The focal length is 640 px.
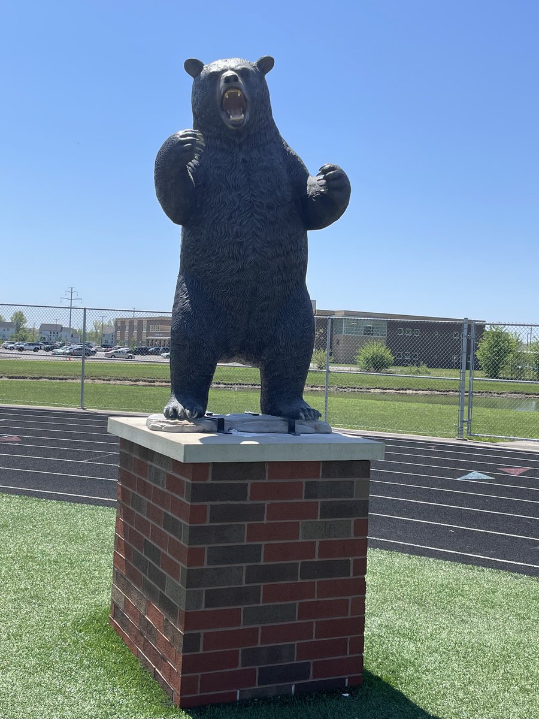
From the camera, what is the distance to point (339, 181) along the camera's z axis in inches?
113

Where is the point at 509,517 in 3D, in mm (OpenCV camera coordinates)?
(2260, 1493, 5996)

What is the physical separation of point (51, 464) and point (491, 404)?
53.5 ft

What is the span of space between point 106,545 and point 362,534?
98.9 inches

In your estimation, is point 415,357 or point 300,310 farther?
point 415,357

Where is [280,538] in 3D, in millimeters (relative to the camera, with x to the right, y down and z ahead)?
(45, 724, 2568)

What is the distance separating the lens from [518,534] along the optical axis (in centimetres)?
546

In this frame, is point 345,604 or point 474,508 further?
point 474,508

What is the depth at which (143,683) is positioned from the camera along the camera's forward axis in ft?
8.62

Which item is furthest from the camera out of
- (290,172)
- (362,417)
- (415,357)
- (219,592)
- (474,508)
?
(415,357)

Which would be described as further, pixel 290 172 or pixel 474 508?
pixel 474 508

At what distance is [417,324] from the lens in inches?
1298

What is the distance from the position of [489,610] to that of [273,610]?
5.87 ft

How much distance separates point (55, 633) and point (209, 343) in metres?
1.60

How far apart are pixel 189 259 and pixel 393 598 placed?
7.77ft

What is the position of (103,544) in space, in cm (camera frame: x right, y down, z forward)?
(-120, 134, 460)

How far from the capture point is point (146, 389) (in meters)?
18.9

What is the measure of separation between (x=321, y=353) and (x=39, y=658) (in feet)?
49.5

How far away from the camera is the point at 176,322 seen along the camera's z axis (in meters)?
2.98

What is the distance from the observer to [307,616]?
2.61 metres

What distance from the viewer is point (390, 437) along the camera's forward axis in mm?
10656

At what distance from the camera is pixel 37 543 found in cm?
455

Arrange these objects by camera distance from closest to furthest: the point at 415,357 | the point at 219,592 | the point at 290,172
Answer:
the point at 219,592, the point at 290,172, the point at 415,357
